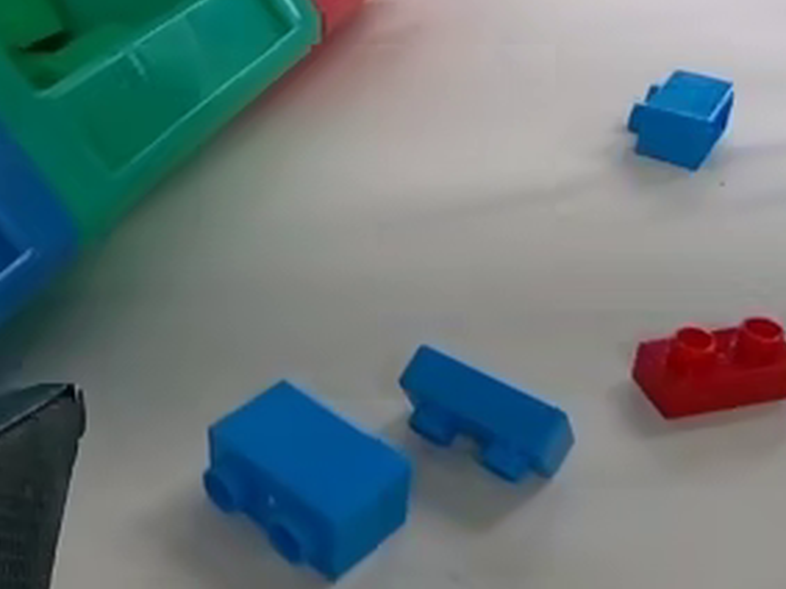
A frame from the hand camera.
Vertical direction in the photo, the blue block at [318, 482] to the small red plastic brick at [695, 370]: up.
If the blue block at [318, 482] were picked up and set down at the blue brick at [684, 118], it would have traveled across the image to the right.
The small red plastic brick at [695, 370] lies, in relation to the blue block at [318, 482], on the right side of it in the image.
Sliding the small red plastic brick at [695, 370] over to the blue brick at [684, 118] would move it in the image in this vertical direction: up.
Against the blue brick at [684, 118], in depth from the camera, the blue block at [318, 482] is closer.
